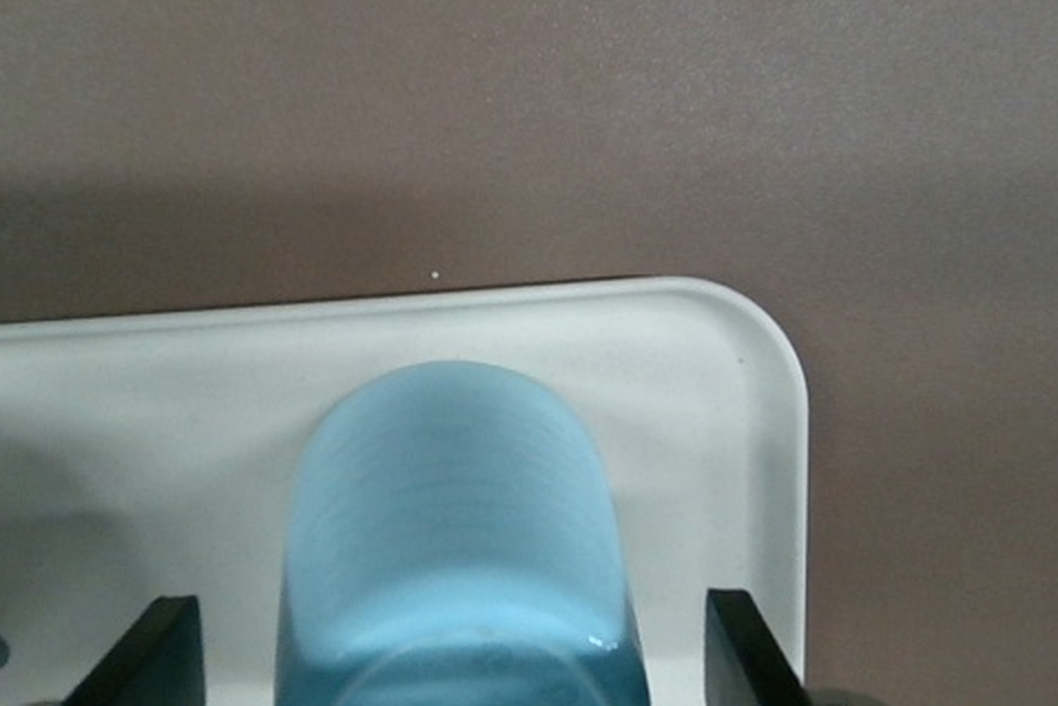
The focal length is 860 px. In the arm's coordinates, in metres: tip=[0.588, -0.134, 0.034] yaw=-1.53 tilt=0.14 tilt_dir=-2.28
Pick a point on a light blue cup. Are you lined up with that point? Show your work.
Light blue cup: at (457, 563)
Where the gripper would land: (457, 610)
Error right in the image ≈ -0.001 m
Error up in the image ≈ 0.029 m
Image right, in the arm's axes = (cos(yaw), sin(yaw)) = (cos(-1.53), sin(-1.53)) = (0.041, -0.999)
Image up, in the arm's axes = (-sin(yaw), cos(yaw)) = (0.999, 0.041)
Move = error right · image right + error up · image up = -0.001 · (0.041, -0.999) + 0.029 · (0.999, 0.041) = (0.029, 0.002) m
Target = tip + move = (0.588, -0.134) + (0.029, 0.002) = (0.617, -0.132) m
Length of the move = √(0.029² + 0.002²) = 0.029 m
Lined up (within 0.02 m)? 0.029 ≥ 0.02, so no
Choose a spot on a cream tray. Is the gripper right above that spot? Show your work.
Cream tray: at (129, 388)
Where the gripper would land: (457, 610)
Error right in the image ≈ -0.070 m
Error up in the image ≈ 0.036 m
Image right, in the arm's axes = (cos(yaw), sin(yaw)) = (cos(-1.53), sin(-1.53)) = (0.041, -0.999)
Image up, in the arm's axes = (-sin(yaw), cos(yaw)) = (0.999, 0.041)
Move = error right · image right + error up · image up = -0.070 · (0.041, -0.999) + 0.036 · (0.999, 0.041) = (0.033, 0.071) m
Target = tip + move = (0.588, -0.134) + (0.033, 0.071) = (0.621, -0.063) m
Length of the move = √(0.033² + 0.071²) = 0.078 m
Lined up (within 0.02 m)? 0.078 ≥ 0.02, so no
